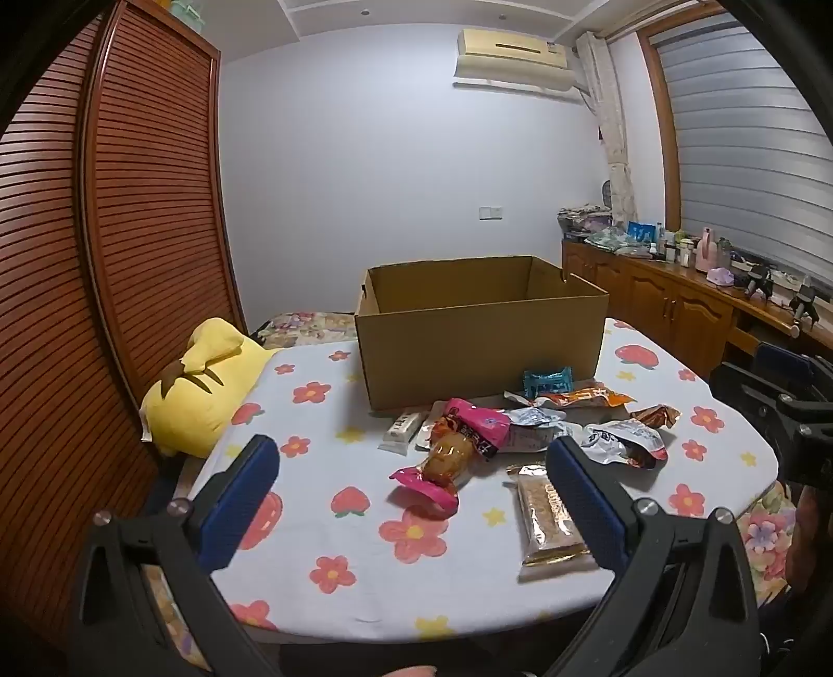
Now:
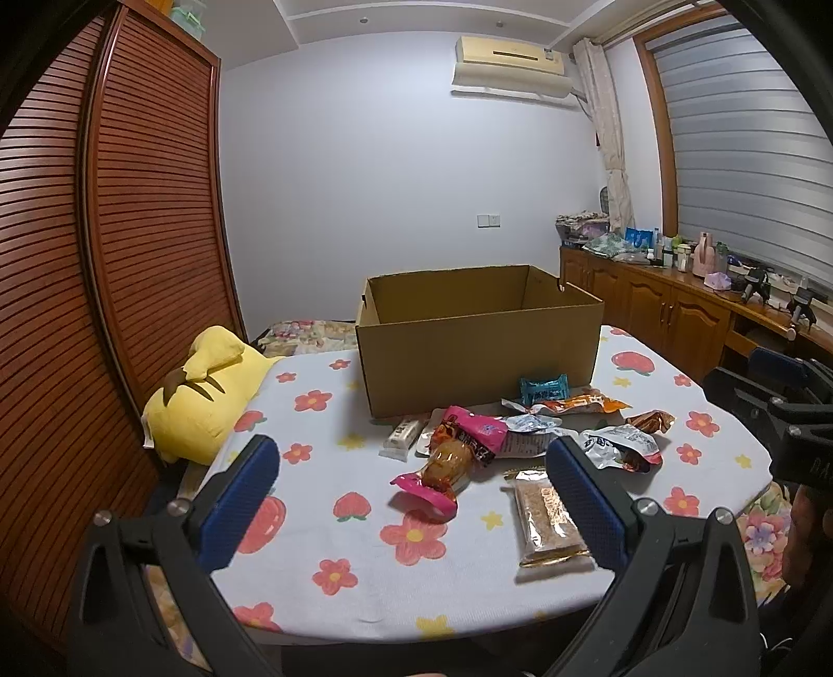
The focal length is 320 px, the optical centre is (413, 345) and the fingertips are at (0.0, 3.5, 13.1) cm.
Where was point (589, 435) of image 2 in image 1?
[594, 429]
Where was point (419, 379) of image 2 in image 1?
[419, 370]
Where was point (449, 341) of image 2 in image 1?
[450, 331]
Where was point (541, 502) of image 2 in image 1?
[545, 498]
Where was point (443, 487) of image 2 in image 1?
[444, 482]
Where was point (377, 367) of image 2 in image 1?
[377, 359]
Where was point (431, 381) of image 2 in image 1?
[432, 373]
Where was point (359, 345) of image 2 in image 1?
[358, 336]
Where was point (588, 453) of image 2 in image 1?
[591, 449]
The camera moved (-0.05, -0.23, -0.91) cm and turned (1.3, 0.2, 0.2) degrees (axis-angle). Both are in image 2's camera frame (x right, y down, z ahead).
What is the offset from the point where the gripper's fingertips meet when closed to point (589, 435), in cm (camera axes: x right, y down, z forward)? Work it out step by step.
Same point in image 1: (594, 429)
Lens distortion: too large to triangulate
Depth by eye ≈ 30.3 cm
Right of the camera ≈ 19.3 cm
Down from the camera ≈ 9.8 cm
From the fingertips = (right, down, depth) - fingertips = (19.3, 9.8, 30.3) - (0.0, 3.5, 13.1) = (19.3, 6.3, 17.2) cm
Between the fingers? no
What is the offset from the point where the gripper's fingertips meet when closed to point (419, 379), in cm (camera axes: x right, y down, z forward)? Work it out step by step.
Same point in image 1: (419, 370)
Lens distortion: small
Corrected for the turn = (419, 370) rotated by (-1.3, -0.2, -0.2) degrees = (418, 377)
Disparity in y = 377 - 379 = -2 px, too small to triangulate
Depth by eye ≈ 36.9 cm
Right of the camera = (x - centre x) × depth / focal length = (419 - 413) × 36.9 / 320 = 0.7 cm
Down from the camera = (y - centre y) × depth / focal length = (379 - 345) × 36.9 / 320 = 3.9 cm
From the fingertips = (right, down, depth) - fingertips = (0.7, 3.9, 36.9) - (0.0, 3.5, 13.1) = (0.7, 0.4, 23.8) cm
Between the fingers? no
